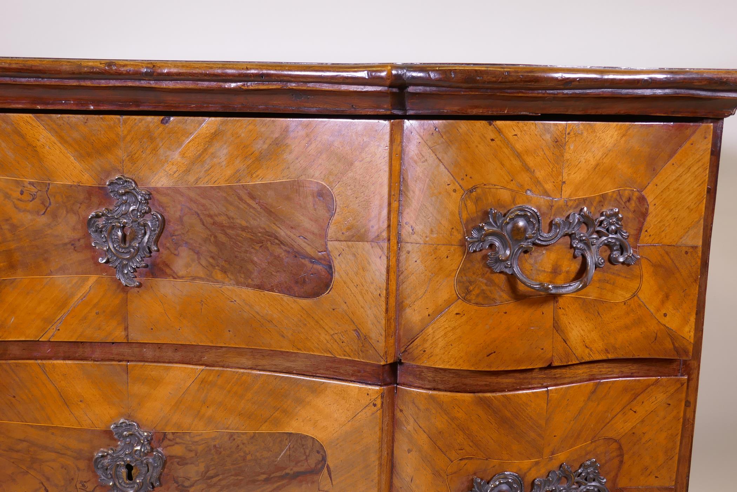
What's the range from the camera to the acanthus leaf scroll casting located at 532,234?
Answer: 0.596m
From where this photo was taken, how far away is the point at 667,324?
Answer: 0.639m
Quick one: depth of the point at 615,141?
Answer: 0.606m
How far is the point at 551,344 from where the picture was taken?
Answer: 0.626m
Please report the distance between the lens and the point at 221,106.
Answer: 0.602m
